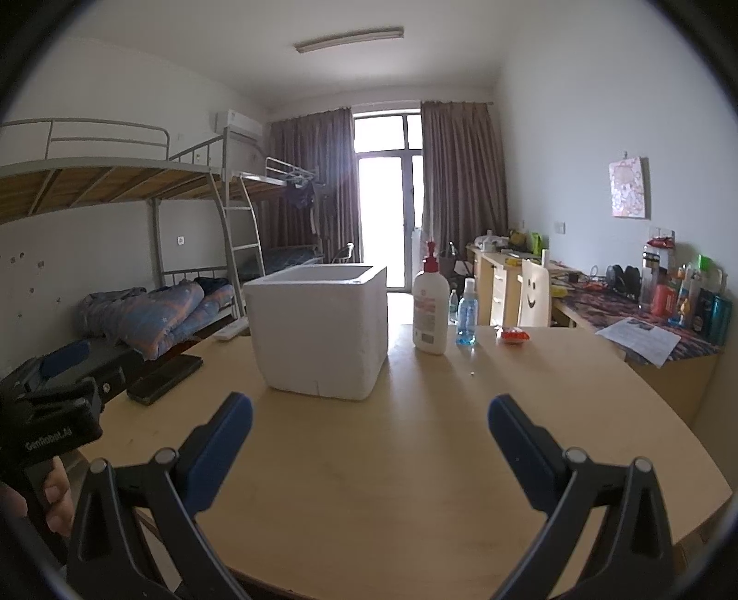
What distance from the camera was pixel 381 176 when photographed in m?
3.545

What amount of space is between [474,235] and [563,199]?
1.780 meters

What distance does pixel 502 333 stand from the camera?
52.8cm

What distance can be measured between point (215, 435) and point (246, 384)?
372 millimetres

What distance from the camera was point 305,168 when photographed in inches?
138.77

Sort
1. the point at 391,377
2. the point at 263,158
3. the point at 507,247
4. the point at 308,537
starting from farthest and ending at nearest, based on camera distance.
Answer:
1. the point at 263,158
2. the point at 507,247
3. the point at 391,377
4. the point at 308,537

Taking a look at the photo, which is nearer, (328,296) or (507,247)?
(328,296)

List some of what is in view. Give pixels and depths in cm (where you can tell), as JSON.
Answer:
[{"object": "blue sanitizer bottle", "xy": [467, 319], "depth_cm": 52.0}, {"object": "wooden table", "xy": [391, 461], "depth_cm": 26.2}, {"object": "white foam box", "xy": [321, 330], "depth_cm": 34.5}, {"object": "small red-orange packet", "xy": [513, 337], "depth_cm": 50.6}, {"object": "cluttered desk", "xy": [645, 314]}, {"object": "white pump bottle", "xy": [431, 307], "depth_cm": 47.0}]

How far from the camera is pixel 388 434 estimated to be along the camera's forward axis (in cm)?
30.5

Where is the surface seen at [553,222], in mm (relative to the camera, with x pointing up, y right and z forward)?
(740, 1461, 1824)

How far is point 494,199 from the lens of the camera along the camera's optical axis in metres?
3.142

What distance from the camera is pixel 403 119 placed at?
323.4cm

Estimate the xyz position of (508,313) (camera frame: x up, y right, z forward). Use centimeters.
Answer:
(0.9, 87.3, 164.3)

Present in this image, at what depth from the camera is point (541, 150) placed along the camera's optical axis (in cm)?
179.0

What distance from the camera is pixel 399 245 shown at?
12.391 ft

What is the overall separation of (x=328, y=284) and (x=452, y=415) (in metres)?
0.221

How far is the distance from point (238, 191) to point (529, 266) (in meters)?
2.654

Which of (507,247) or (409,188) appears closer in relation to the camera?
(507,247)
